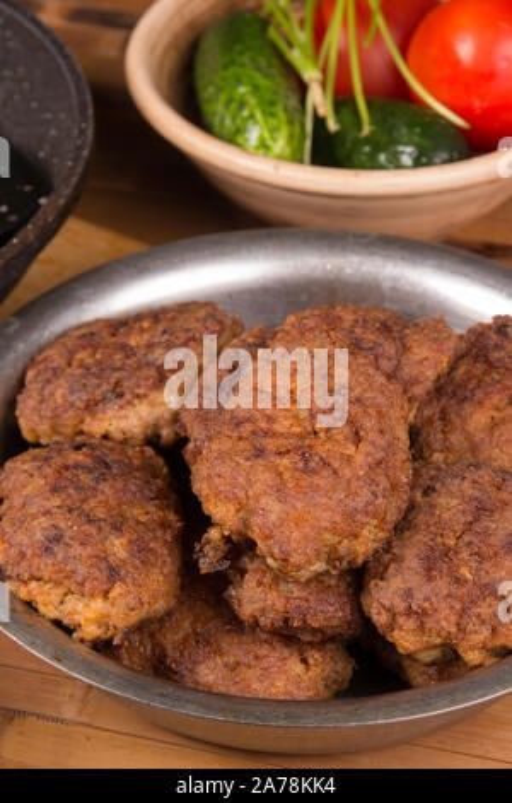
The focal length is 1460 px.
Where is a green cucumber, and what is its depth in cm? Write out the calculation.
Pixel: (388, 139)
Endpoints: (314, 139), (465, 139)
Size in the image = 465 - 314 = 151 px
Actual size: about 7.8 cm
Depth = focal length * actual size / size in the image = 1460 * 7.8 / 151 = 75.4 cm
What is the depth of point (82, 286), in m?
0.681
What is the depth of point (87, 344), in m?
0.638
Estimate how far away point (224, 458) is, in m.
0.568
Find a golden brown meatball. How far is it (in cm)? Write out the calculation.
Pixel: (304, 463)
Endpoints: (253, 539), (376, 368)
Size in the image = sqrt((376 - 253)^2 + (539 - 368)^2) = 211 px
Actual size: about 8.1 cm
Depth = focal length * actual size / size in the image = 1460 * 8.1 / 211 = 56.0 cm
